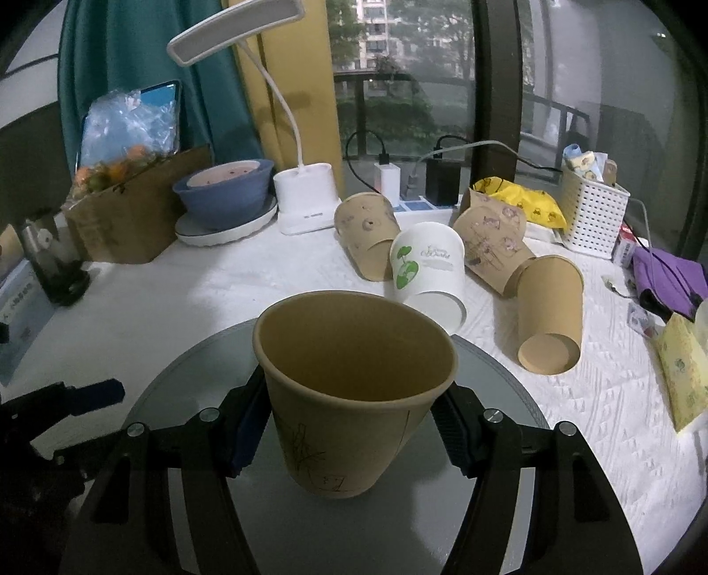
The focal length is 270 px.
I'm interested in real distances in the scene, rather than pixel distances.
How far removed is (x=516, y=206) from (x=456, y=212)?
0.088 meters

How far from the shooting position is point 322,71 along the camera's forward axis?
0.294 metres

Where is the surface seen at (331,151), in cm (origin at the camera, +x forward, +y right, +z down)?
(38.6, -3.0, -21.5)

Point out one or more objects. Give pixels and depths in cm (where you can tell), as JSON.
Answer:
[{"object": "brown paper cup", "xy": [350, 394]}, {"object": "plate", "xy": [214, 234], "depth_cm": 34.2}, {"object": "white basket", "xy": [593, 212]}, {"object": "cardboard box", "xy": [128, 217], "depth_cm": 27.9}, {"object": "desk lamp", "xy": [305, 199], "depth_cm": 39.0}, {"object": "round grey tray", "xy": [424, 490], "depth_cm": 11.9}]

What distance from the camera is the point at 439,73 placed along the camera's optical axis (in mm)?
369

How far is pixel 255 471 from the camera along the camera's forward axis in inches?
5.15

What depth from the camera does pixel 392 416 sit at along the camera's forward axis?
0.068 m

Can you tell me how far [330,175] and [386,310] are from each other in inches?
13.11

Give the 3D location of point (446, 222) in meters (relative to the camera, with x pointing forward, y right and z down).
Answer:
(0.348, 0.131, -0.091)

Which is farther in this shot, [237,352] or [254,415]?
[237,352]

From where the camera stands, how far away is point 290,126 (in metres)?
0.350

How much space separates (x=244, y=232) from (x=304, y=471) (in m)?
0.333

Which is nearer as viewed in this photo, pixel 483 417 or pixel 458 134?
pixel 483 417

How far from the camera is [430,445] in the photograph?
142 mm

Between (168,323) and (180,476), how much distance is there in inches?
6.49

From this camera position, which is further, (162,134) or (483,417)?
(162,134)

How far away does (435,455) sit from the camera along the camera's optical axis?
0.447 feet

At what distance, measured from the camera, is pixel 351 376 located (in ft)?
0.429
